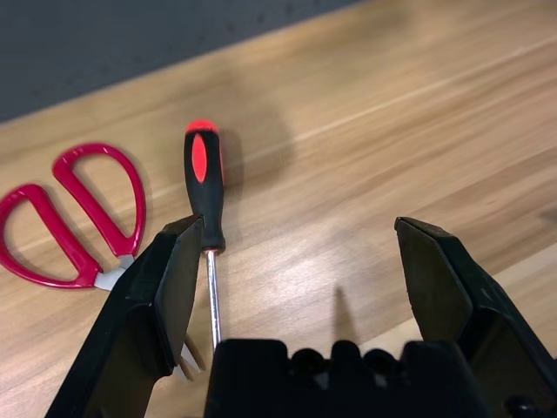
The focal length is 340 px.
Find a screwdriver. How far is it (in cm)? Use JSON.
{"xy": [204, 171], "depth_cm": 21.0}
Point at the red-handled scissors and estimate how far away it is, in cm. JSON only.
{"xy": [124, 247], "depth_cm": 21.2}
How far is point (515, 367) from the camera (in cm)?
7.0
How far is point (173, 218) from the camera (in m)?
0.222
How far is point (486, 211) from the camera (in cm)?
22.4
